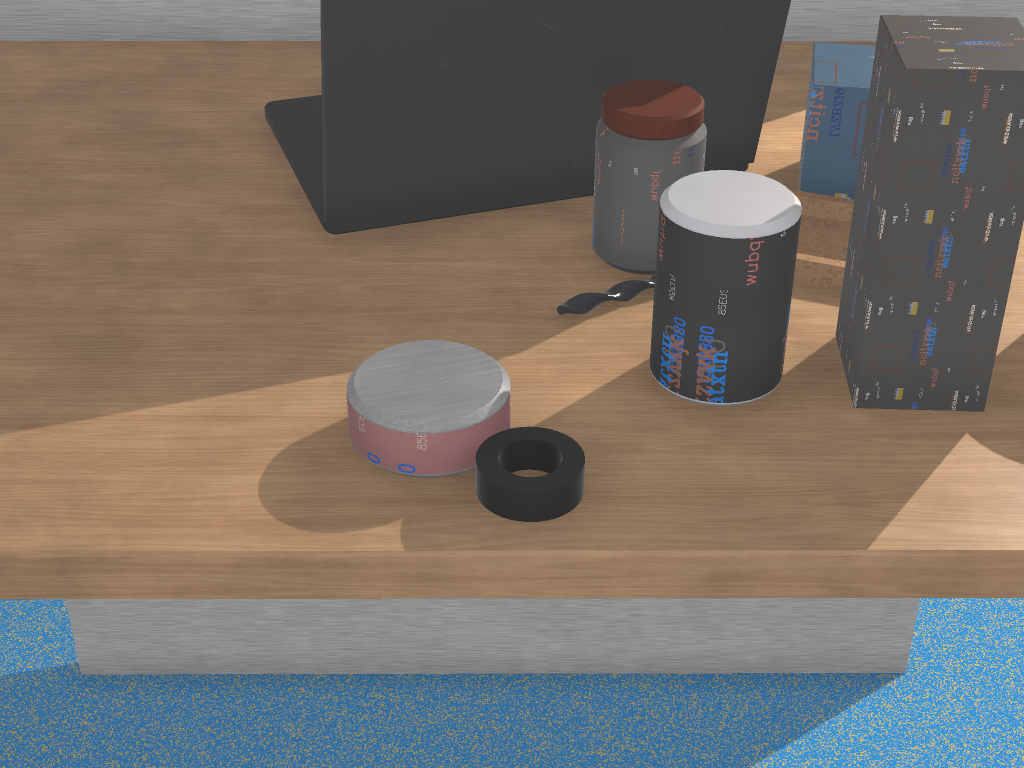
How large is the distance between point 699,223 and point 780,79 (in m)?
0.493

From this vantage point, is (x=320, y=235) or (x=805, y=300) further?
(x=320, y=235)

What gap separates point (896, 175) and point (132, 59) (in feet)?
2.396

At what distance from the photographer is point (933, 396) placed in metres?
0.825

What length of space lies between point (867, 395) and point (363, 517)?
28.2 cm

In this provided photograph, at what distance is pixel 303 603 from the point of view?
5.425 feet

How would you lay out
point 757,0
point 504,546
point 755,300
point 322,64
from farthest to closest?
point 757,0 > point 322,64 > point 755,300 > point 504,546

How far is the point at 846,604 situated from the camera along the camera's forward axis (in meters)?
1.659

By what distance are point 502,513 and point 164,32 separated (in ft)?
2.375

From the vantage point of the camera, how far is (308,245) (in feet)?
3.240

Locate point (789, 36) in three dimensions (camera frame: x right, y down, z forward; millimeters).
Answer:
(237, -297, 1308)

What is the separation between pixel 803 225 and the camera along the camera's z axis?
1.007 m

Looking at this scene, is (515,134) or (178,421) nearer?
(178,421)

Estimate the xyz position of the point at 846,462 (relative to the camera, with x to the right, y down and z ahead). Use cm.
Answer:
(17.3, 4.1, 79.0)

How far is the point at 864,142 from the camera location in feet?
2.695

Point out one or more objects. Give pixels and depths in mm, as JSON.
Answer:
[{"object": "box", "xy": [934, 213], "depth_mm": 766}, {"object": "jar", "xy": [641, 165], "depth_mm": 910}]

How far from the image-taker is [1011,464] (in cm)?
78.9

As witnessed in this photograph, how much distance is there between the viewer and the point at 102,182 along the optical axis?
1065 millimetres
